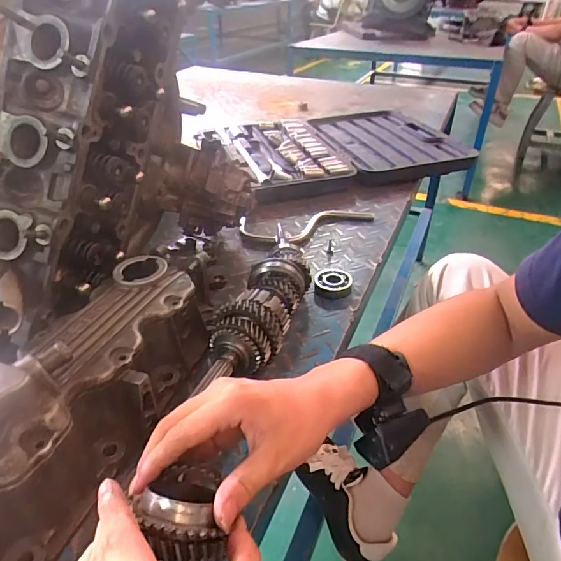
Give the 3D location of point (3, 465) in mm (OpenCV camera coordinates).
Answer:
(-181, 121, 287)

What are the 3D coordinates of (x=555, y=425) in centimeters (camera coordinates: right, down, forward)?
(32.8, 17.3, 52.3)

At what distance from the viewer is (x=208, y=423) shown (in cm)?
28.2

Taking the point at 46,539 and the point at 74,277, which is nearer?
the point at 46,539

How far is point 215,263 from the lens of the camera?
67.3cm

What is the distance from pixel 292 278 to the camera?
538 mm

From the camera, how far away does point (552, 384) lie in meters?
0.560

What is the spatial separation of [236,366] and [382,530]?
1.597ft

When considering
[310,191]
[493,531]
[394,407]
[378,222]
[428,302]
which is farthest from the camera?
[493,531]

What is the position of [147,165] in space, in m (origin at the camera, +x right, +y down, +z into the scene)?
(-0.168, -0.145, 0.553)

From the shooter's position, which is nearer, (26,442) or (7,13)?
(26,442)

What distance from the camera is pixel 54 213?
1.410ft

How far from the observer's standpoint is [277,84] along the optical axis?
5.471 feet

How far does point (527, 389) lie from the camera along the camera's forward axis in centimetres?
56.5

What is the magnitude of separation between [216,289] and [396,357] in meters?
0.313

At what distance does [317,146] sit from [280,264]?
53.6 cm

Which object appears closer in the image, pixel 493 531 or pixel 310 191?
pixel 310 191

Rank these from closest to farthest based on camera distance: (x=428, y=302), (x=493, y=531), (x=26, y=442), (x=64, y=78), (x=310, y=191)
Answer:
(x=26, y=442) → (x=64, y=78) → (x=428, y=302) → (x=310, y=191) → (x=493, y=531)

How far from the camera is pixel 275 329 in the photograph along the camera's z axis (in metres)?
0.454

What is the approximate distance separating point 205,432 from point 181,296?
200 millimetres

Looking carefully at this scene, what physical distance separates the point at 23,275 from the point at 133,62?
0.247 meters

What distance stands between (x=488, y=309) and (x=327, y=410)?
232 mm

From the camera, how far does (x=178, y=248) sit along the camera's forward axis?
69.8cm
